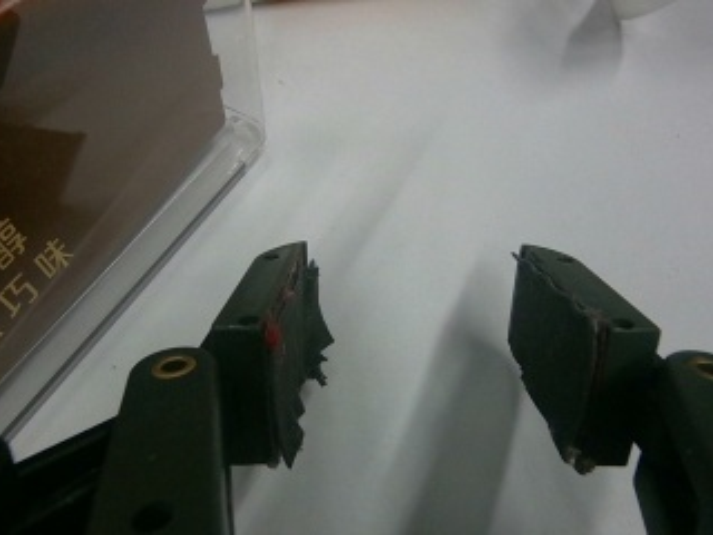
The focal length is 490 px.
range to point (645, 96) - 16.4 cm
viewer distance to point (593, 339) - 6.5 cm
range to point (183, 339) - 11.0 cm
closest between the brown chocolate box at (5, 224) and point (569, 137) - The brown chocolate box at (5, 224)
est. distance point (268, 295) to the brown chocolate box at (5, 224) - 4.6 cm
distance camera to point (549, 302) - 7.7 cm
